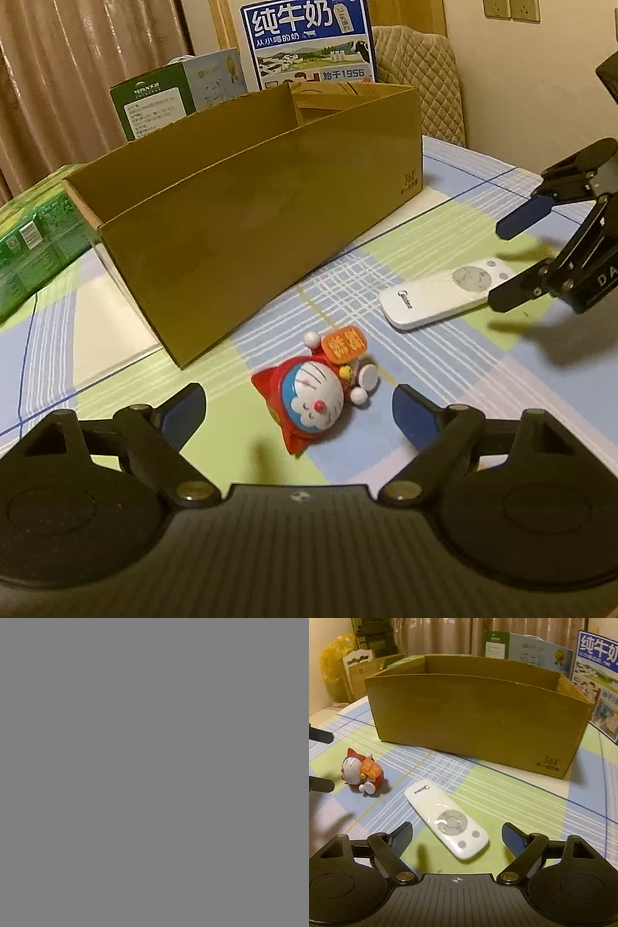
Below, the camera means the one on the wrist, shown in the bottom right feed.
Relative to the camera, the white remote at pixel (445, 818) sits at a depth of 7 inches.
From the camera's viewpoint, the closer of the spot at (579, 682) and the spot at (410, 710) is the spot at (410, 710).
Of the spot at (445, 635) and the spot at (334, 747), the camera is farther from the spot at (445, 635).
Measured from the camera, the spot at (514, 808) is 8 inches away.
